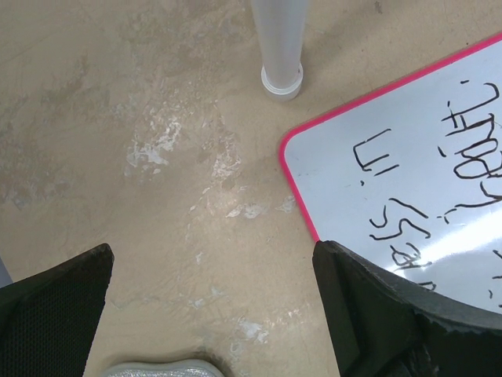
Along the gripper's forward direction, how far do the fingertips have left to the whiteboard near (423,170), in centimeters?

About 13.2cm

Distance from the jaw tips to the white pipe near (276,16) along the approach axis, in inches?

About 2.9in

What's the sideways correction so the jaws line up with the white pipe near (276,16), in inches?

Right 1.0in

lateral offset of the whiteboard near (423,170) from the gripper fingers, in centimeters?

Right 17.6cm

